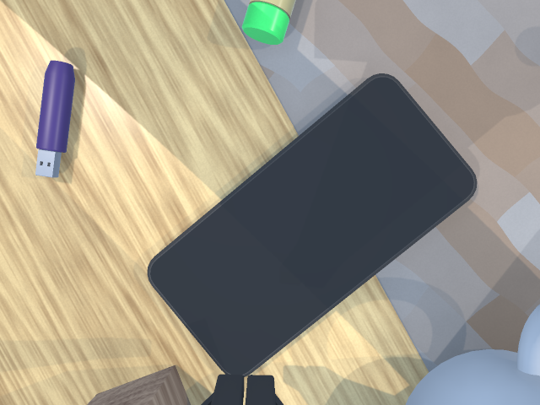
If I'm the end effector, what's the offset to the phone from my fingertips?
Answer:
Relative to the jaws and in their own frame, the phone is 28 millimeters right, 55 millimeters up and 36 millimeters forward.
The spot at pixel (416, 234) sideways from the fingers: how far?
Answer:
The side offset from the fingertips to the spot at pixel (416, 234) works out to 74 millimeters right.
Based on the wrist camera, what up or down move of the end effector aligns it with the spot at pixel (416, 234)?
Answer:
In the wrist view, the vertical jog that puts the tool tip in line with the spot at pixel (416, 234) is 51 millimeters up.
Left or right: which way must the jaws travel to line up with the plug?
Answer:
The side of the gripper that the plug is on is the left.
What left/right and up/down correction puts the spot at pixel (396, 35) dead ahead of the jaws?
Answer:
For a straight-on approach to the spot at pixel (396, 35), shift the end effector 67 millimeters right and 141 millimeters up.
